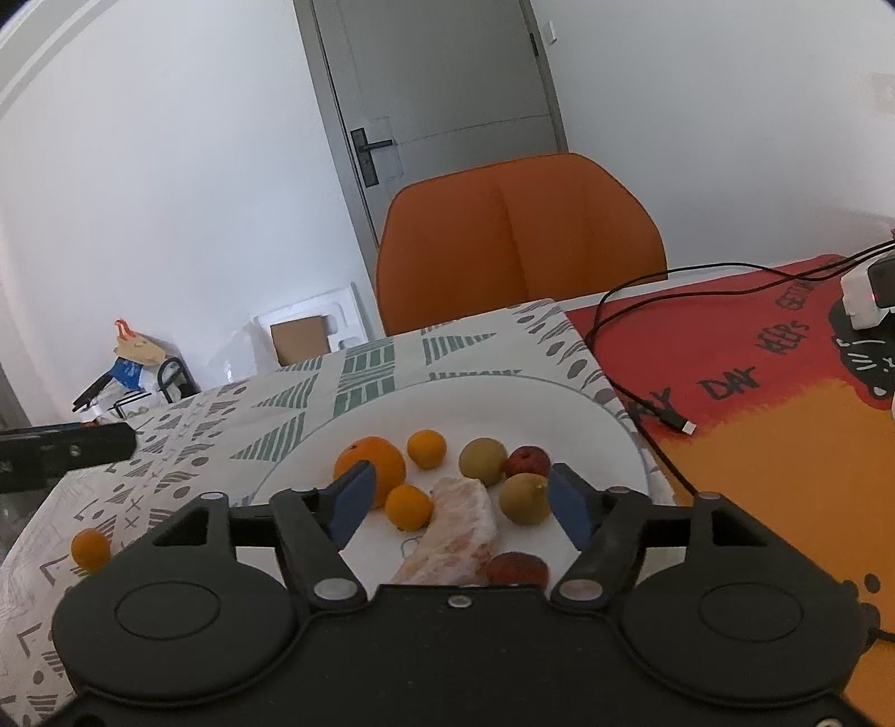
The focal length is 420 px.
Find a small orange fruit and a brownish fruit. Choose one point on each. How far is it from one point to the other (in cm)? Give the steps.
Small orange fruit: pixel (427, 448), depth: about 24.3 cm
Brownish fruit: pixel (523, 495), depth: about 18.9 cm
Offset in the image plane: about 5.1 cm
Depth offset = 24.3 - 18.9 = 5.4 cm
Distance = sqrt(offset in the image plane^2 + depth offset^2) = sqrt(5.1^2 + 5.4^2) = 7.4 cm
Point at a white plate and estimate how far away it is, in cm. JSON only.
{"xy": [514, 410], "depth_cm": 24.7}
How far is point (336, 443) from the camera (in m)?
0.25
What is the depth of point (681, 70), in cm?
63.4
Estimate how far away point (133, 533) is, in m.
0.25
